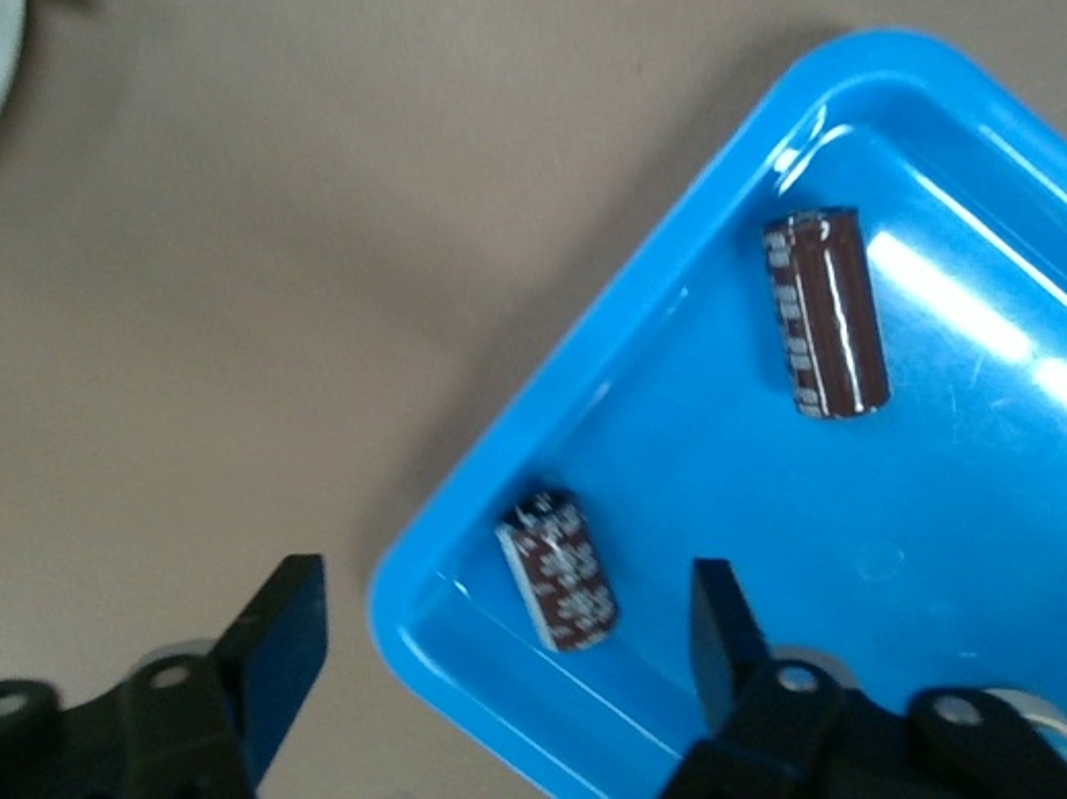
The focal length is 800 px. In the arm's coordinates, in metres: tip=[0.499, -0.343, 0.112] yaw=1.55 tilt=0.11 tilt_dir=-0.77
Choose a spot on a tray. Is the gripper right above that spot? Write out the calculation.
Tray: pixel (491, 513)
Spot straight below the gripper: (551, 438)
Gap right in the picture: about -0.019 m
Gap up in the picture: about -0.021 m
Picture right, in the arm's axes = (cos(yaw), sin(yaw)) = (cos(1.55), sin(1.55)) = (0.021, 1.000)
Picture up, in the arm's axes = (-sin(yaw), cos(yaw)) = (-1.000, 0.021)
Move = gap right * picture right + gap up * picture up = -0.019 * (0.021, 1.000) + (-0.021) * (-1.000, 0.021) = (0.021, -0.019) m
New position = tip + move = (0.499, -0.343) + (0.021, -0.019) = (0.520, -0.362) m
Length of the move = sqrt(0.021^2 + (-0.019)^2) = 0.028 m
Lined up (within 0.02 m)? 0.028 >= 0.02, so no
